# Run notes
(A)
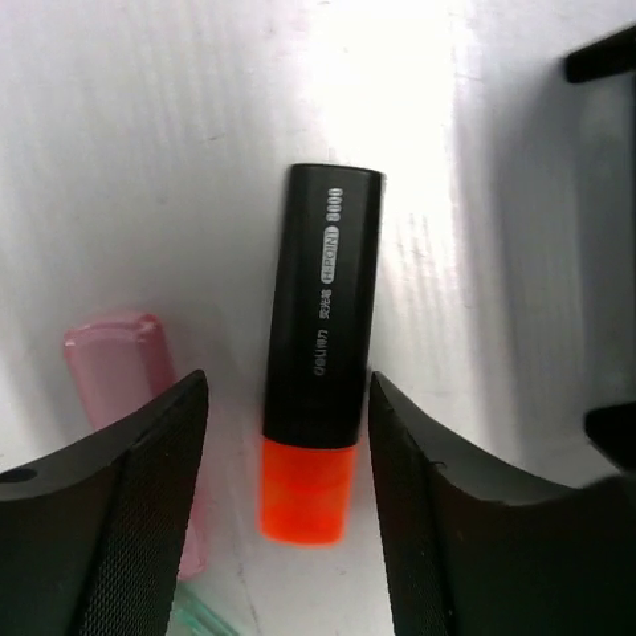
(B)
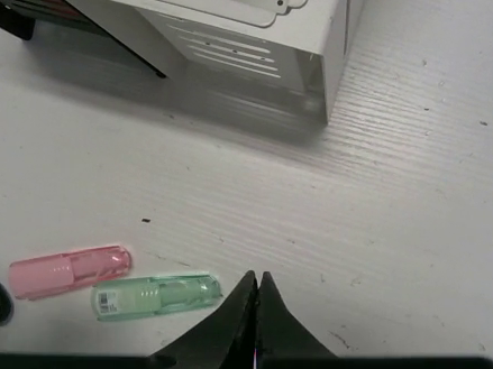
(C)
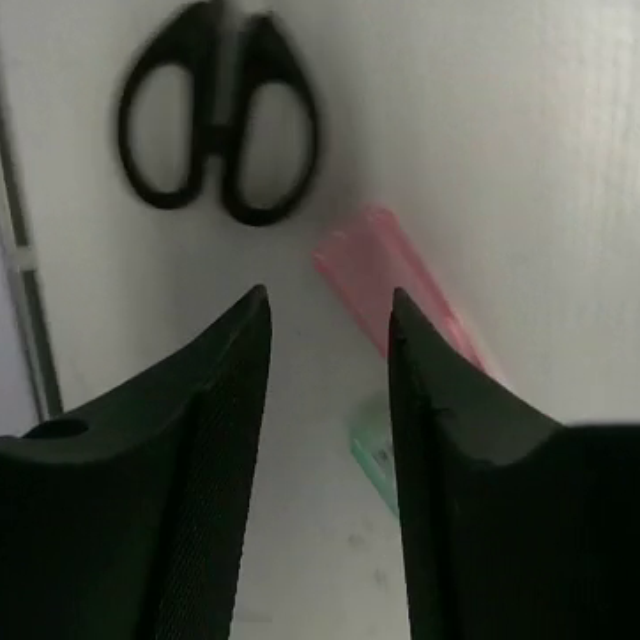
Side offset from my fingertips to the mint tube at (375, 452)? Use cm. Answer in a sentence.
Centering the tool tip on the mint tube at (375, 452) calls for a sideways translation of 1.2cm to the right.
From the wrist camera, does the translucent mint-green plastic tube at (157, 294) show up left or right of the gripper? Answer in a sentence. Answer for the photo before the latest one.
Relative to the end effector, the translucent mint-green plastic tube at (157, 294) falls on the left.
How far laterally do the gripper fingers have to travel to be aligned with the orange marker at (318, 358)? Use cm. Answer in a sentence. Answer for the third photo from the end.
The lateral move that lines the hand up with the orange marker at (318, 358) is 0.9cm to the right.
